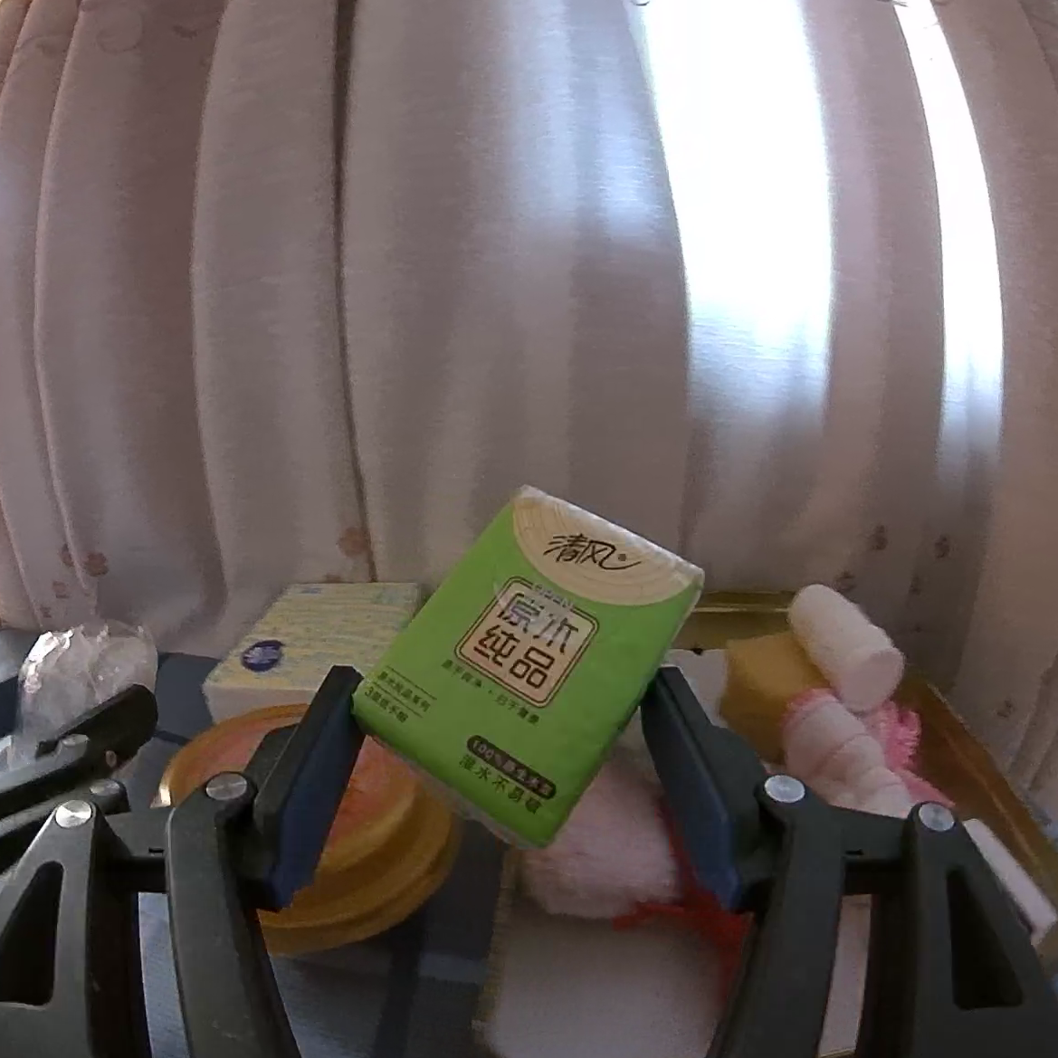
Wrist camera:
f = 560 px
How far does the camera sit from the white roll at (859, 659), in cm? Approx. 20.8 cm
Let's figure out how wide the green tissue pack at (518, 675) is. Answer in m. Approx. 0.045 m
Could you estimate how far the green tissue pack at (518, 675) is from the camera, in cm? Approx. 10.1 cm
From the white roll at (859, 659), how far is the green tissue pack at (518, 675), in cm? Approx. 19.3 cm
